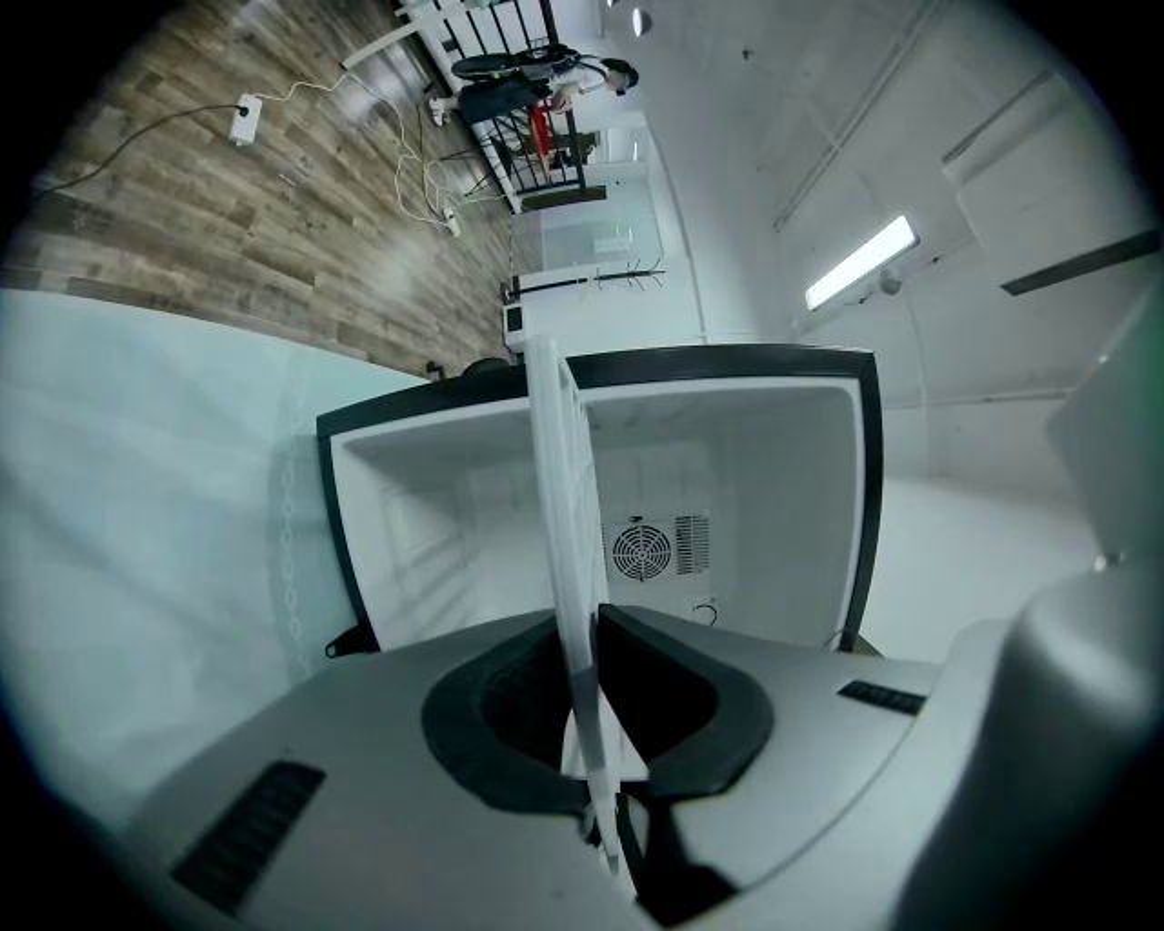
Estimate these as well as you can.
the ceiling strip light at (819, 291) to the fan vent at (641, 553) dist (centimetres)	267.7
grip width for the fan vent at (641, 553) (centimetres)	8.2
the fan vent at (641, 553) camera distance (centimetres)	37.8
